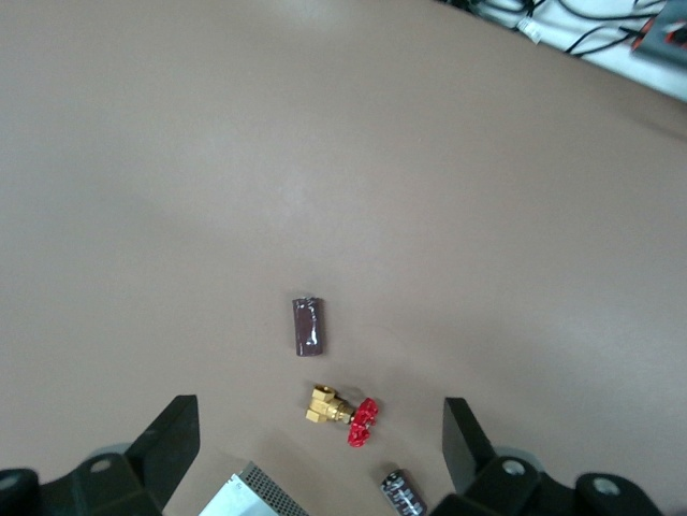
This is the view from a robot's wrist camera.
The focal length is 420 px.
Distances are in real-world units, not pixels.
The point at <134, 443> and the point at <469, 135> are 16.9 in apart.
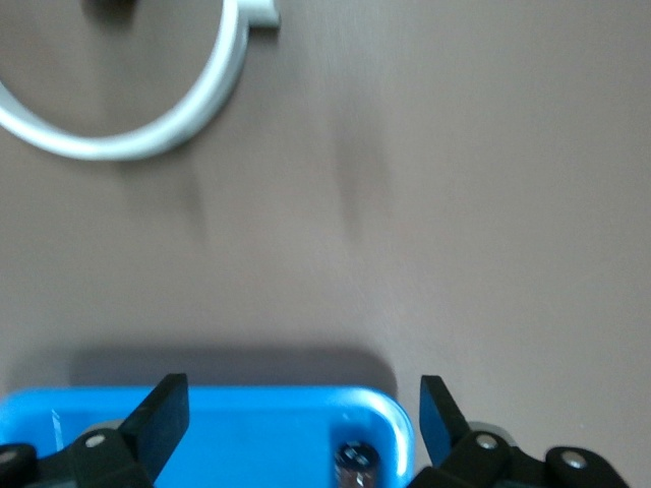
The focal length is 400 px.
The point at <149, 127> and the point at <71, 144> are 1.7 in apart.
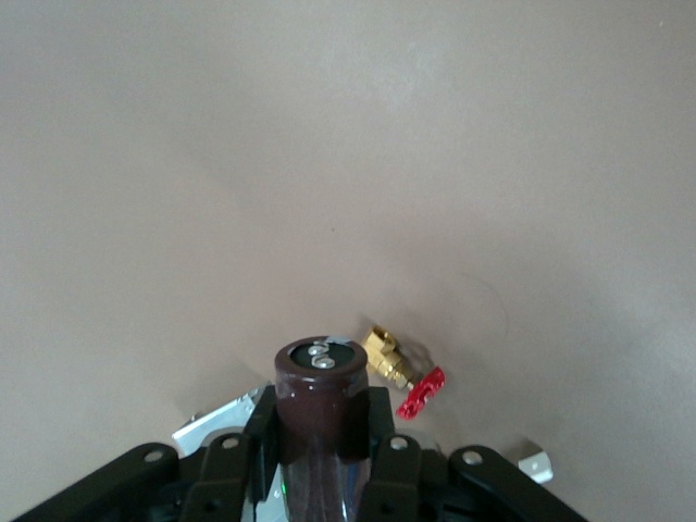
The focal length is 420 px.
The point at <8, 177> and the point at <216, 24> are 10.9 in apart.
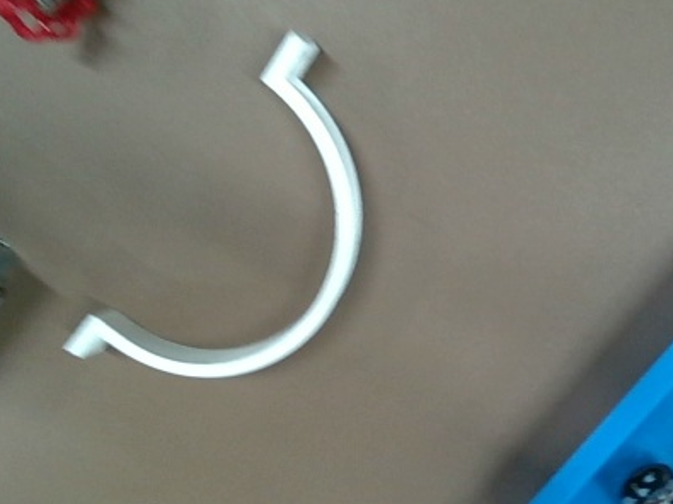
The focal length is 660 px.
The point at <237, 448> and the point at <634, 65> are 11.2 in apart.
